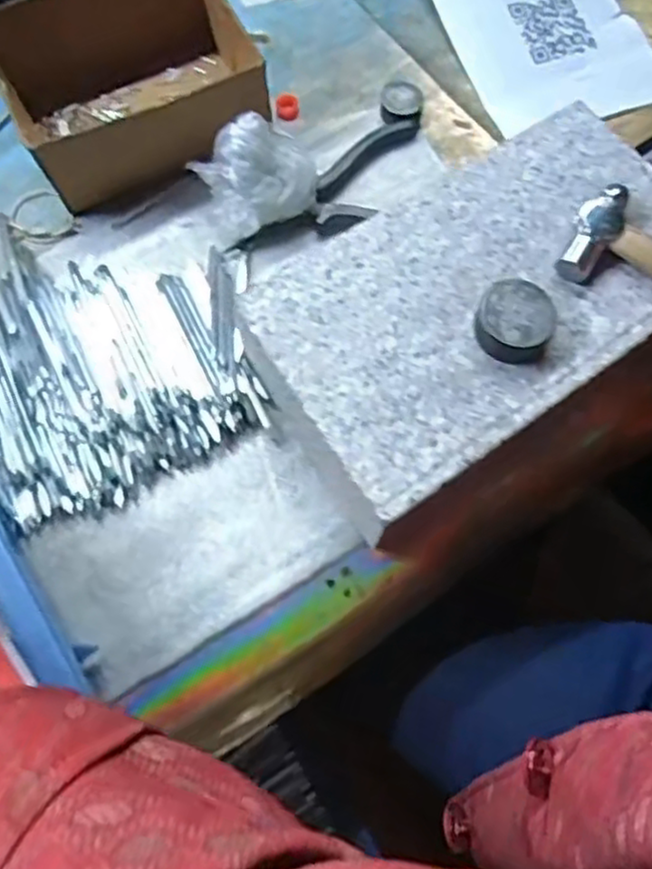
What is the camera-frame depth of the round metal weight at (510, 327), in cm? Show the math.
Edge pixels: (515, 278), (515, 365)
True size across the view ≈ 4.4 cm
Size in pixels = 365 - 278 = 87 px
Focal length ≈ 690 px
Distance = focal length · true size / size in pixels = 690 · 4.4 / 87 = 34.9 cm
